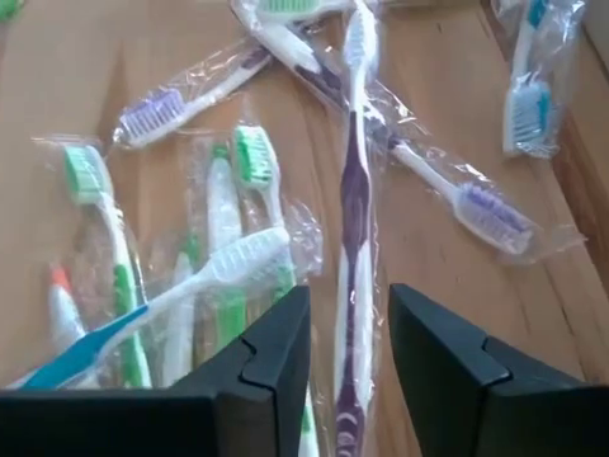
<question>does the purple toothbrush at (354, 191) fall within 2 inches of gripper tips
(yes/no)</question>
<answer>no</answer>
